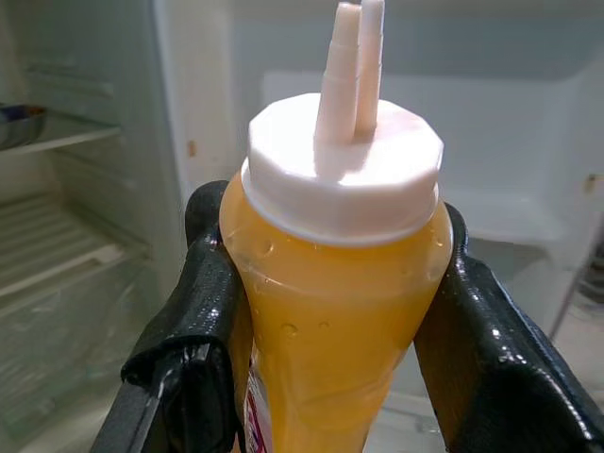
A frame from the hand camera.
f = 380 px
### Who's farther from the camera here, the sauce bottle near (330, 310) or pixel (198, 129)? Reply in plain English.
From the camera's viewpoint, the farther of the sauce bottle near (330, 310) and pixel (198, 129) is pixel (198, 129).

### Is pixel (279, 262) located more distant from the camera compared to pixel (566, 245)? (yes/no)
no

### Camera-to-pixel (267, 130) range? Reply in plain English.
The distance between the lens and pixel (267, 130) is 6.6 centimetres.

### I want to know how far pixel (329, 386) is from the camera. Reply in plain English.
The distance between the camera and pixel (329, 386) comes out to 8.1 centimetres.

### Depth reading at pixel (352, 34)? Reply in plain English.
Pixel (352, 34) has a depth from the camera of 5.6 centimetres.

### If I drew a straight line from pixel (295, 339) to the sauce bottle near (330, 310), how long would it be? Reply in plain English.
Pixel (295, 339) and the sauce bottle near (330, 310) sit about 1.1 centimetres from each other.

